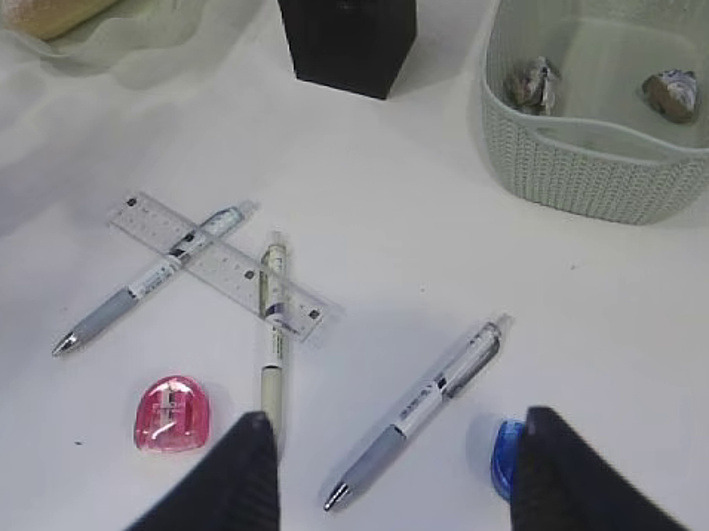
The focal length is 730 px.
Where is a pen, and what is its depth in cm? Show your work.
Pixel: (481, 349)
Edge pixels: (325, 509), (509, 318)
Size in the image = √((509 − 325)² + (509 − 318)²) = 265 px
Actual size ≈ 15.2 cm
Distance = focal length × actual size ÷ size in the image = 730 × 15.2 ÷ 265 = 41.9 cm
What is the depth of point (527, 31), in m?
0.515
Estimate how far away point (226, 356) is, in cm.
43.1
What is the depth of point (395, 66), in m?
0.527
